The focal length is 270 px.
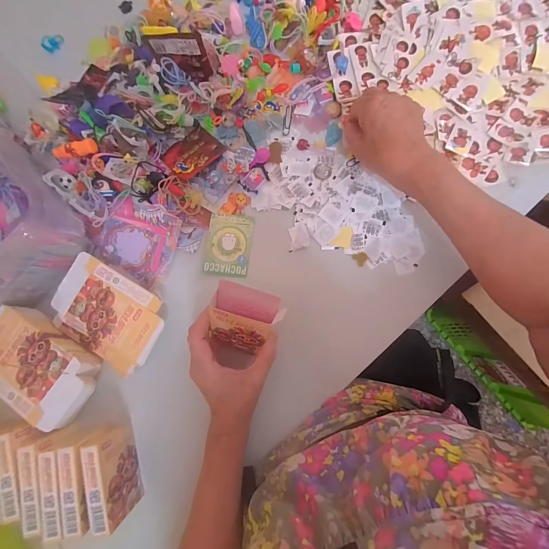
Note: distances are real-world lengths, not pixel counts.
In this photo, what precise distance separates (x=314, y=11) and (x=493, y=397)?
1129mm

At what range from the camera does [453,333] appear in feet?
2.950

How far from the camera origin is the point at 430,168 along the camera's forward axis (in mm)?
280

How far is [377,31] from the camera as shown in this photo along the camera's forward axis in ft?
1.250

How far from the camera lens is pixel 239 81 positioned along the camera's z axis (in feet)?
1.298

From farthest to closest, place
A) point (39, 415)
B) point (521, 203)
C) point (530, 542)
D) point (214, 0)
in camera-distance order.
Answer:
point (214, 0) > point (521, 203) > point (39, 415) > point (530, 542)

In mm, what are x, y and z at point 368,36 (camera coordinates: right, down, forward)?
(133, -335, 384)

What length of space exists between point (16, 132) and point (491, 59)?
0.682 metres

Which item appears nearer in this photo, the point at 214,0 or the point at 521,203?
the point at 521,203

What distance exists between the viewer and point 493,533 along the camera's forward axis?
15.1 centimetres

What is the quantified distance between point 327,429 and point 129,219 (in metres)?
0.374

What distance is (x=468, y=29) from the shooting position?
1.170ft

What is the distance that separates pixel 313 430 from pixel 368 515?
0.110 m

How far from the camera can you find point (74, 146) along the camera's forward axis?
1.225 ft

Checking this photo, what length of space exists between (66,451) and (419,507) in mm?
343

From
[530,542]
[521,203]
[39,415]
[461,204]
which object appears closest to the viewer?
[530,542]

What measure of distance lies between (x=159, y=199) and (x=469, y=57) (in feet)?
1.495

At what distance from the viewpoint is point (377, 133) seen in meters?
0.289

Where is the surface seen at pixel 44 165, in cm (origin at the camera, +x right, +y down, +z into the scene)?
(-34.7, -16.4, 41.0)

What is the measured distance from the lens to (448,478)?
0.616 feet

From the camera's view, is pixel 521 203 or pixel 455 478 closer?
pixel 455 478

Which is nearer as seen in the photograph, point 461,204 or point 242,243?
point 461,204

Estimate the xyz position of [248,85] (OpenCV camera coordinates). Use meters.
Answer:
(-0.038, -0.273, 0.395)
